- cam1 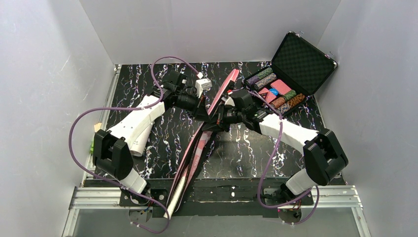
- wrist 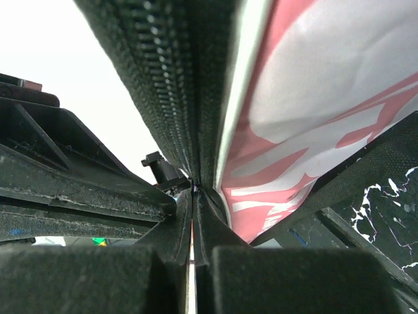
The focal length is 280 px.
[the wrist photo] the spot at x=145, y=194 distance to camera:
0.10 meters.
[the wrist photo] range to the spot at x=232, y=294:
0.03 meters.
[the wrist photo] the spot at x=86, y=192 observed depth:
0.09 meters.
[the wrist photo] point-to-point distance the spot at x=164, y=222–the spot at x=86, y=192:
0.03 meters.
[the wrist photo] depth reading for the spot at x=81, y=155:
0.12 meters.
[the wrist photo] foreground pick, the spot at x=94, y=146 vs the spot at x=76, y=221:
The spot at x=76, y=221.
